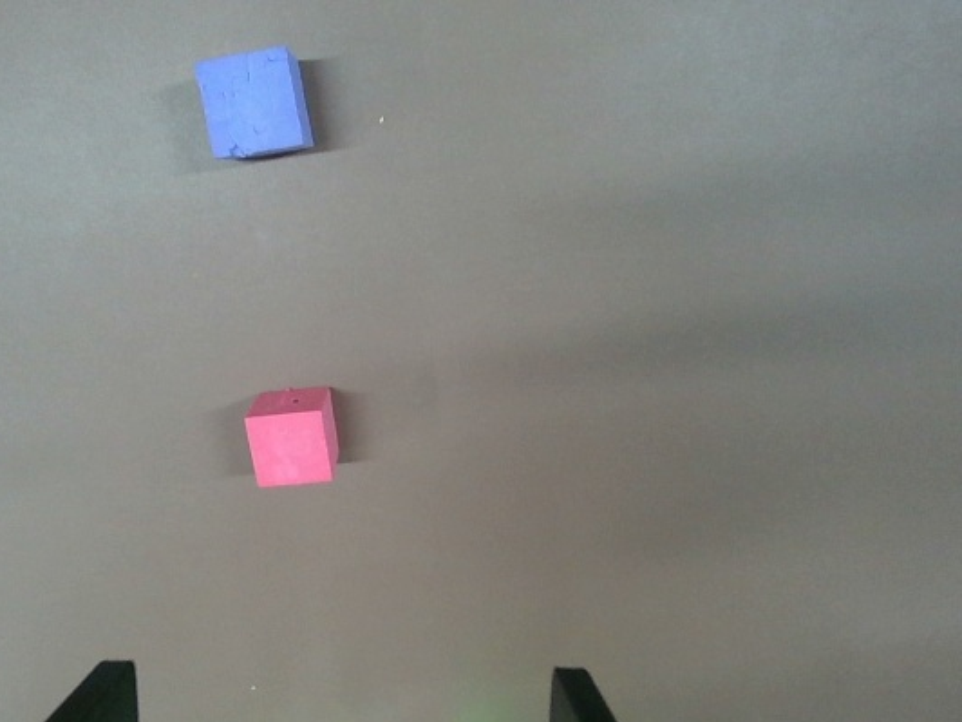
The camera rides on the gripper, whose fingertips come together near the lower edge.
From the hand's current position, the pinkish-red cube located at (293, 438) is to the left.
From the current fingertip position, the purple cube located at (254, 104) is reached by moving 78 mm to the left, 255 mm up and 311 mm forward.
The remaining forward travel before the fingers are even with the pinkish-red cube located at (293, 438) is 376 mm.
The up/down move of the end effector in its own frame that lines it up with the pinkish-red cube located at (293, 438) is 32 mm up.
